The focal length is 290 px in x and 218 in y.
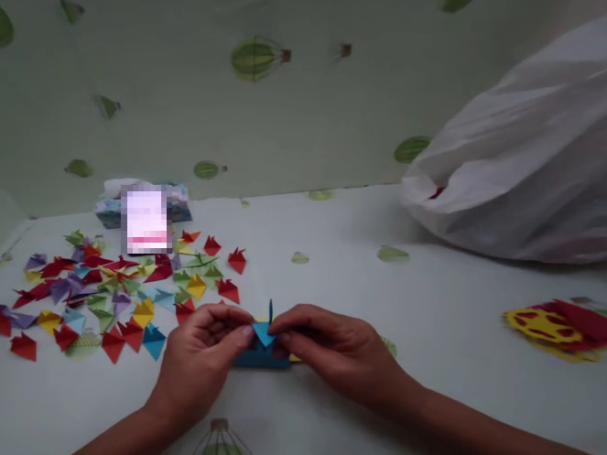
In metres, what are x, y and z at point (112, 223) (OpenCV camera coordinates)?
(-0.364, -0.020, 0.487)

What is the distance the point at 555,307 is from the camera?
1.356 feet

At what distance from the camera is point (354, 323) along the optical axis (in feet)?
0.747

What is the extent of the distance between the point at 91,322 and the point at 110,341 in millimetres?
55

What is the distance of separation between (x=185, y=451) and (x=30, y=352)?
9.62 inches

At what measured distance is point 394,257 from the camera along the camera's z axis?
482 mm

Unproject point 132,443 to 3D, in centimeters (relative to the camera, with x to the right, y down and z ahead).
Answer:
(-11.4, 20.1, 14.6)

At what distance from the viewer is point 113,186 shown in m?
0.480

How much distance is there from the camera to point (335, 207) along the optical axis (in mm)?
615

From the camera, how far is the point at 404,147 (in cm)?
64.7

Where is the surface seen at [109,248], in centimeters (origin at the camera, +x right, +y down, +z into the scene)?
(-34.5, 4.3, 44.4)

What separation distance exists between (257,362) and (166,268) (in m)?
0.227

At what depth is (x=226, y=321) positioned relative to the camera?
25.0 centimetres

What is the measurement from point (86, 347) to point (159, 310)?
106 mm

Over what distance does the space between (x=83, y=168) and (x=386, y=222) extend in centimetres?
57.8

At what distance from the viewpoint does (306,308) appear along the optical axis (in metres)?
0.232

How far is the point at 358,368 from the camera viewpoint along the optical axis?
0.209m
